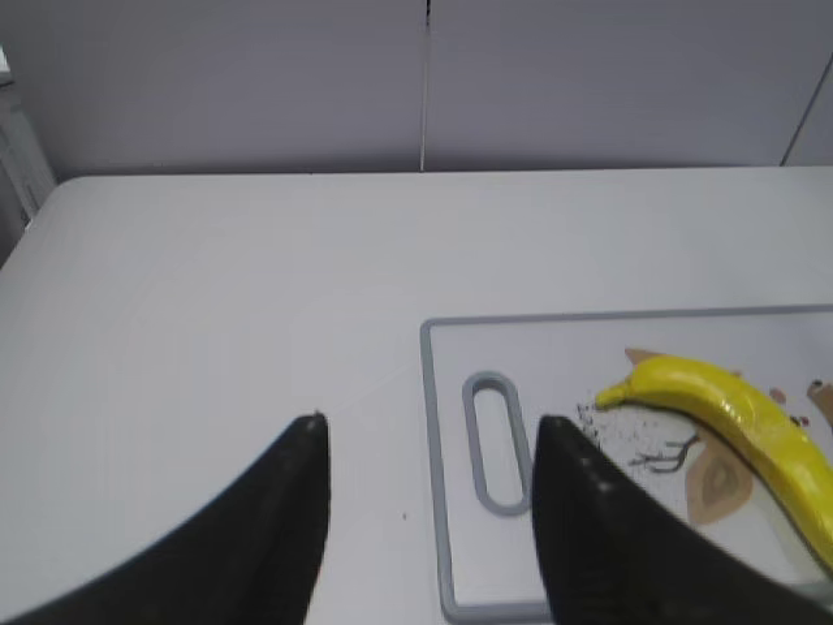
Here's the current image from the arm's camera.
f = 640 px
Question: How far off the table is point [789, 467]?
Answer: 1.1in

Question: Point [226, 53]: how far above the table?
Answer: 5.0in

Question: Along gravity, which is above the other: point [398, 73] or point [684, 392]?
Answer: Point [398, 73]

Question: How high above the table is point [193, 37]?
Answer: 5.6in

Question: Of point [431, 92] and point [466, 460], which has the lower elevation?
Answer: Point [466, 460]

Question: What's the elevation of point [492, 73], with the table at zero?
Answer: 4.0in

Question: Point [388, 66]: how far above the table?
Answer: 4.4in

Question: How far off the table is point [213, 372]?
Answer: 0.0in

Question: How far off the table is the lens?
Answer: 15.2in

